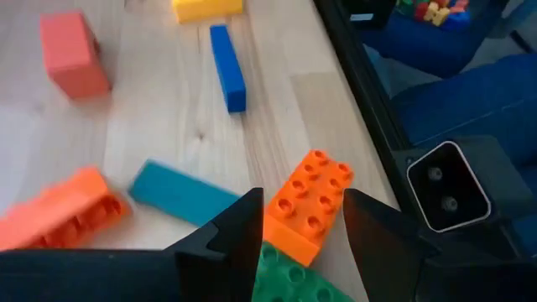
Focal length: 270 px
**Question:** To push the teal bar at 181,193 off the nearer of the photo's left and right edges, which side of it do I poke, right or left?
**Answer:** Right

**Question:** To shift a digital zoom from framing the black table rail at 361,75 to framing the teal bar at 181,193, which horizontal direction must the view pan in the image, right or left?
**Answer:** Left

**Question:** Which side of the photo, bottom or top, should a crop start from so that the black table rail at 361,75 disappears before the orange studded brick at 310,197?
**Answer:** Top

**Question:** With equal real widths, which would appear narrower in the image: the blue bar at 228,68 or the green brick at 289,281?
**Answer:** The blue bar

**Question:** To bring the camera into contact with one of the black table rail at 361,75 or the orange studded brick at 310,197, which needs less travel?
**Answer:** The orange studded brick

